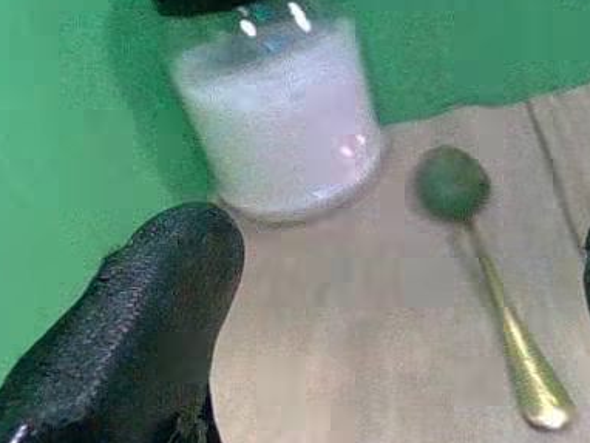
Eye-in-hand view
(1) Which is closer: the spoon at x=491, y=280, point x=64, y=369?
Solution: point x=64, y=369
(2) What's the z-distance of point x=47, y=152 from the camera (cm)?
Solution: 31.5 cm
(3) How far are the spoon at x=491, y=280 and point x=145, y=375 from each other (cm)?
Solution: 26.6 cm
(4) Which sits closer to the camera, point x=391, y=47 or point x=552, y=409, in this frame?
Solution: point x=552, y=409
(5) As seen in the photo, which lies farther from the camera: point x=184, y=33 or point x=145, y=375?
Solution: point x=184, y=33
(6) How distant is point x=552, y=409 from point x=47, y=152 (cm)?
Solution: 25.7 cm
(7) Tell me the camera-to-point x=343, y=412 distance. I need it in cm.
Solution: 28.2 cm
